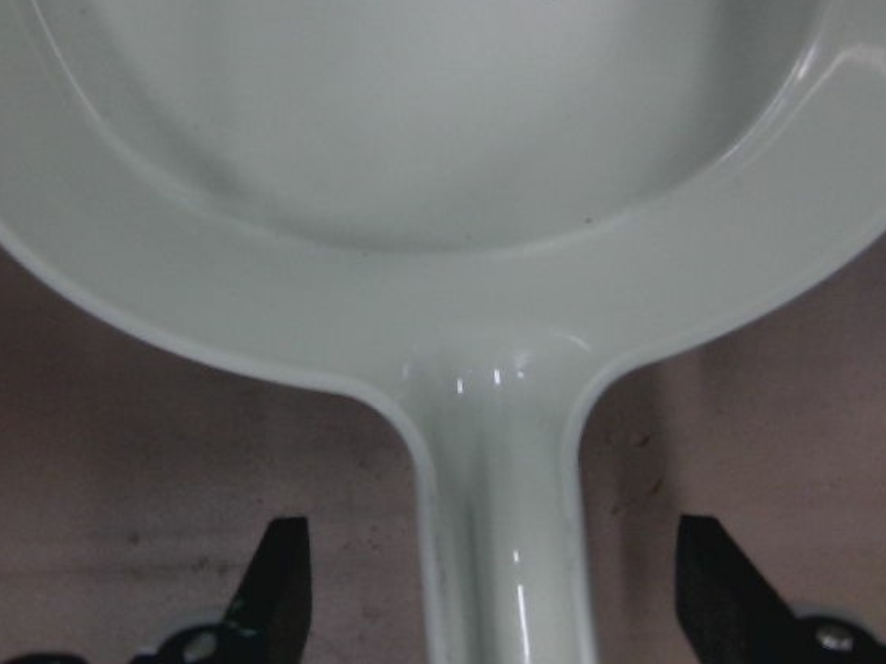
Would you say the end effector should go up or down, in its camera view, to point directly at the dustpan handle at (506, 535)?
up
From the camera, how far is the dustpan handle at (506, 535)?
approx. 12.6 centimeters
